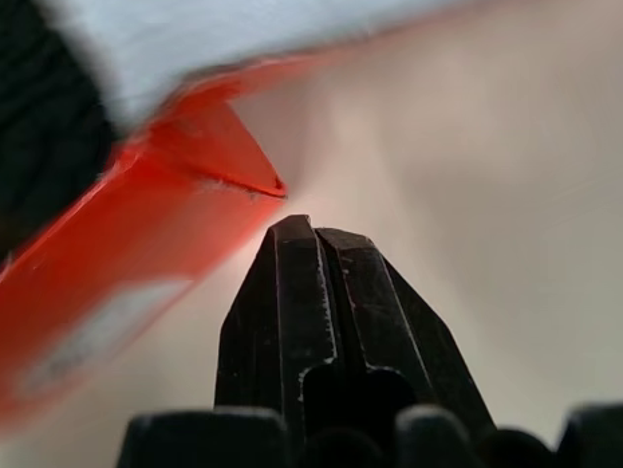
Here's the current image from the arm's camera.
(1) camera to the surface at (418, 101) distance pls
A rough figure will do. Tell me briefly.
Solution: Approximately 17 centimeters.
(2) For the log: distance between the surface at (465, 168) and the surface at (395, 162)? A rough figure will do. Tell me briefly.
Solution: roughly 2 centimeters
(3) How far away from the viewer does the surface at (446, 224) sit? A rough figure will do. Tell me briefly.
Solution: Roughly 16 centimeters from the viewpoint.
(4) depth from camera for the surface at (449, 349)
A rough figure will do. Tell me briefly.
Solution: Roughly 7 centimeters from the viewpoint.
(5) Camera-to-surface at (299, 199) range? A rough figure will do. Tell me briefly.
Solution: The surface at (299, 199) sits about 17 centimeters away.
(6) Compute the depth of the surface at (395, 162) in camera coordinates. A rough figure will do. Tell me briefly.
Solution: The depth is 16 centimeters.
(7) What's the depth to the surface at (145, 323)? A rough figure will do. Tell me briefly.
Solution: Somewhere near 17 centimeters.
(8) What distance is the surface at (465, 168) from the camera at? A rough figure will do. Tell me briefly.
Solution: The camera is 16 centimeters from the surface at (465, 168).
